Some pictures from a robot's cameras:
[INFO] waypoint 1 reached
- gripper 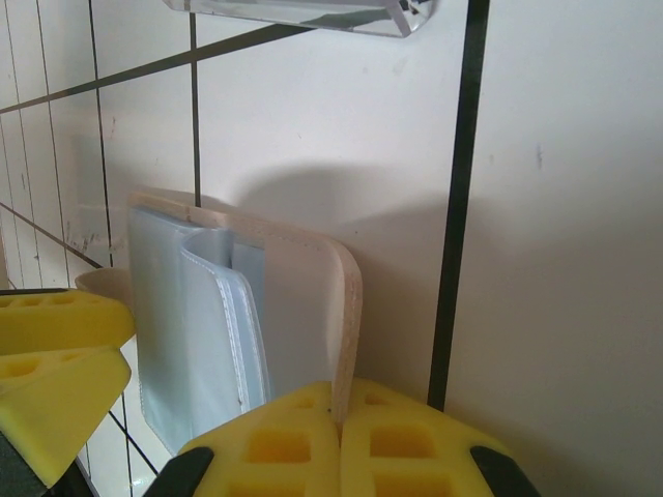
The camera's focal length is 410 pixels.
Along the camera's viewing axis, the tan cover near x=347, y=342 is three inches out.
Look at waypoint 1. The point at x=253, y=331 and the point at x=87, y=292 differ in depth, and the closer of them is the point at x=253, y=331.
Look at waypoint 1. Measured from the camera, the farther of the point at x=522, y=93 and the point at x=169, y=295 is the point at x=169, y=295.
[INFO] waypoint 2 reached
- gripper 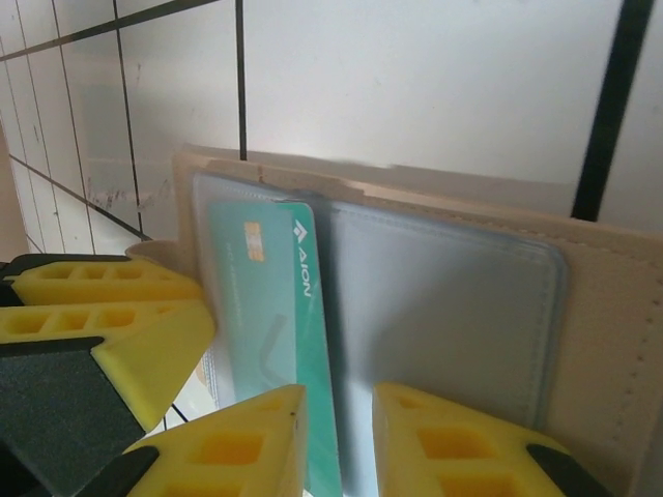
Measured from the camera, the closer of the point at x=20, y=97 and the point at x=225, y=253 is the point at x=225, y=253.
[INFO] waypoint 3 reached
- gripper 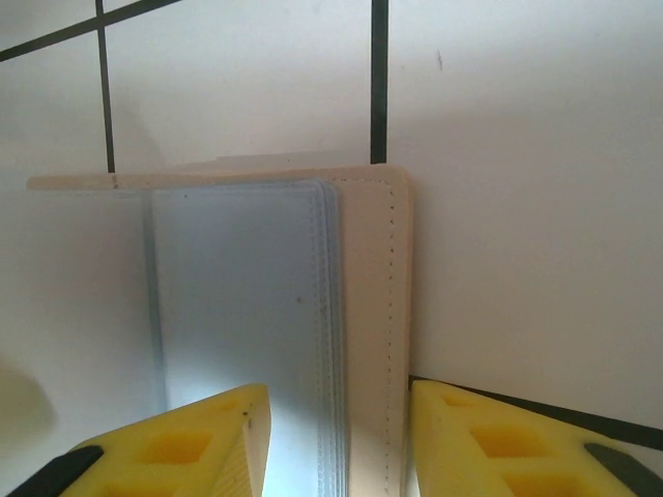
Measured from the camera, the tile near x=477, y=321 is three inches away.
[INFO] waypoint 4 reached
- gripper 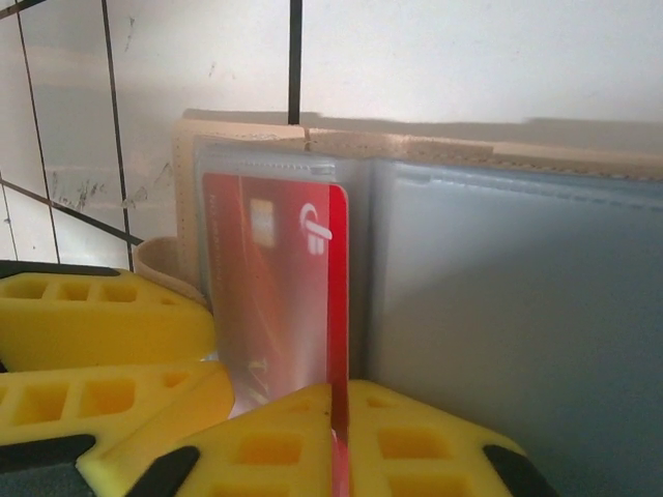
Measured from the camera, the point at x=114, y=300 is five inches away.
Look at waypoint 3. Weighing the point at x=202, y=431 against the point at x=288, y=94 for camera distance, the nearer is the point at x=202, y=431.
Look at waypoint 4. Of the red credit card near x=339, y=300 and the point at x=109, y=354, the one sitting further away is the point at x=109, y=354.
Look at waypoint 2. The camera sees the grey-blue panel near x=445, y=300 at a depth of three inches.
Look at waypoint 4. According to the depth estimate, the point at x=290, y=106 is four inches from the camera.
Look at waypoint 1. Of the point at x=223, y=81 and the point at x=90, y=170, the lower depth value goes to the point at x=223, y=81.
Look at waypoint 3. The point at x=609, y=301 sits three inches from the camera.
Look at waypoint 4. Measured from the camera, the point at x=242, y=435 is three inches away.
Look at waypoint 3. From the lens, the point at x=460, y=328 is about three inches away.
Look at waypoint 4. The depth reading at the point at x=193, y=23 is five inches.
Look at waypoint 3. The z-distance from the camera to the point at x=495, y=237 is three inches.
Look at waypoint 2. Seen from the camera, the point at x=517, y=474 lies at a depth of two inches.
